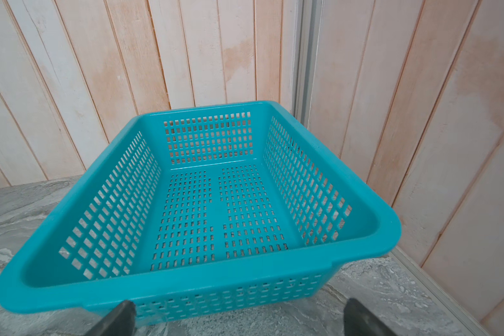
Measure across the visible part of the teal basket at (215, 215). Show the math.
True size ≈ 26.1 cm
Edges: (28, 240), (362, 181)
Apparent size = √((362 − 28)² + (240 − 181)²) = 339 px
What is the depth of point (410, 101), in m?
0.265
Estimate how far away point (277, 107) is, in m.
0.372
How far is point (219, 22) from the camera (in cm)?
39.5
